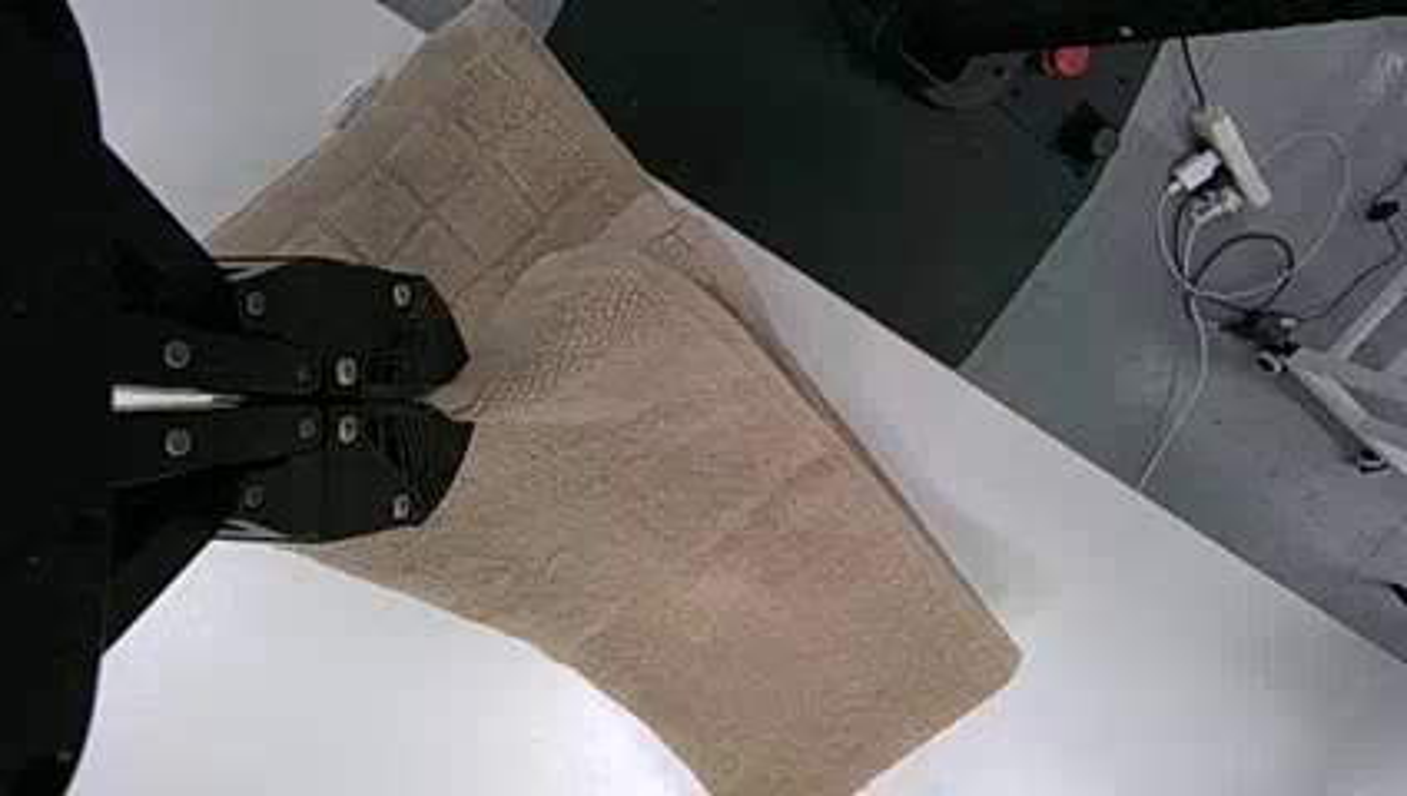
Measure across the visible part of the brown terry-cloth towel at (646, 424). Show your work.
Real size ~ 18.4 cm
Opposite edges: (443, 605), (765, 319)
Size in the image = sqrt((765 - 443)**2 + (605 - 319)**2) = 431 px
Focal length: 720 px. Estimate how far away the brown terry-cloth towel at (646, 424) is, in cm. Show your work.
Depth = focal length * real size / size in the image = 720 * 18.4 / 431 = 30.7 cm
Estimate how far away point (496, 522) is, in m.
0.297
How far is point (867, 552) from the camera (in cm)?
34.0
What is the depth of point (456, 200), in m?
0.270
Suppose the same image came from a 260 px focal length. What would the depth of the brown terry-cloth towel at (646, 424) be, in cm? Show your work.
Depth = focal length * real size / size in the image = 260 * 18.4 / 431 = 11.1 cm
